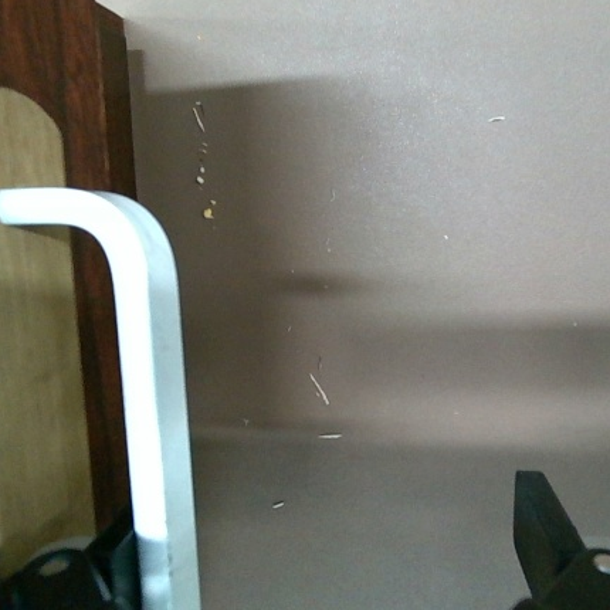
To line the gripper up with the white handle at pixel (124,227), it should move 0.042m left and 0.076m up.
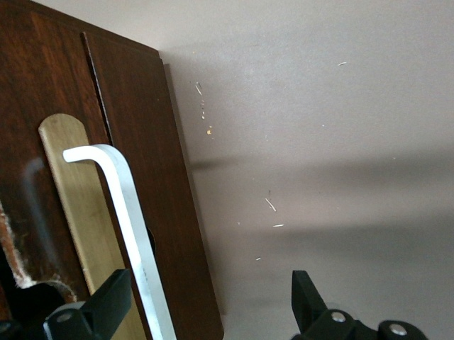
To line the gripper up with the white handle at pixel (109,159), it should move 0.055m left and 0.071m up.
